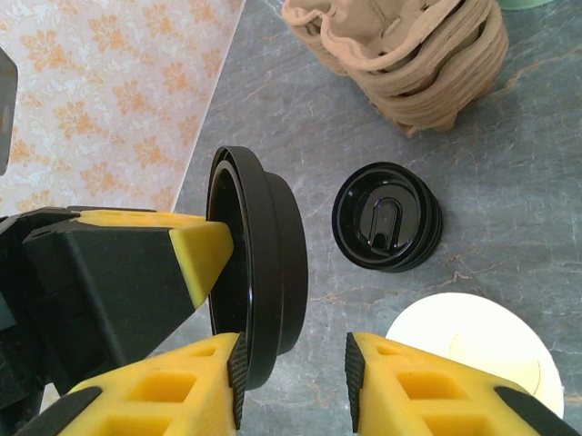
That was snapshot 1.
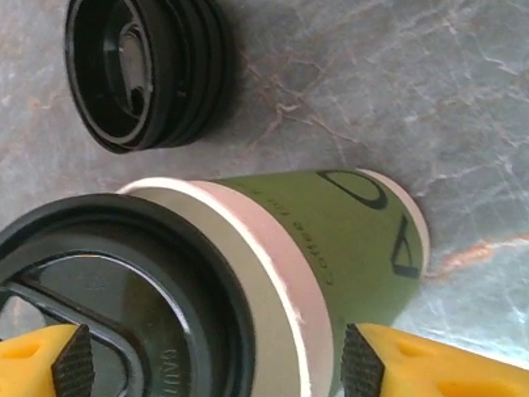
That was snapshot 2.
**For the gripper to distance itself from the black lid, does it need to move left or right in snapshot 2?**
Right.

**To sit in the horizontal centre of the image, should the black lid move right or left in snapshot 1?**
Left.

